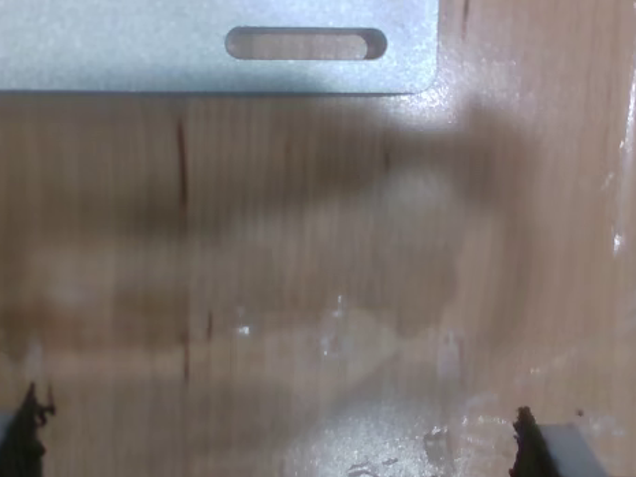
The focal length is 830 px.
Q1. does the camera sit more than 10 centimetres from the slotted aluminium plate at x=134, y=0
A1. Yes

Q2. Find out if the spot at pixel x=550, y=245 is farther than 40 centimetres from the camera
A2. No

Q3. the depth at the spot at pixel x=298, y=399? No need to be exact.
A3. Roughly 18 centimetres

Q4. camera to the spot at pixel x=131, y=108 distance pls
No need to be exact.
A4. Roughly 16 centimetres

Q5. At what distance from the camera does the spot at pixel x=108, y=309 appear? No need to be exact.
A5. Roughly 17 centimetres

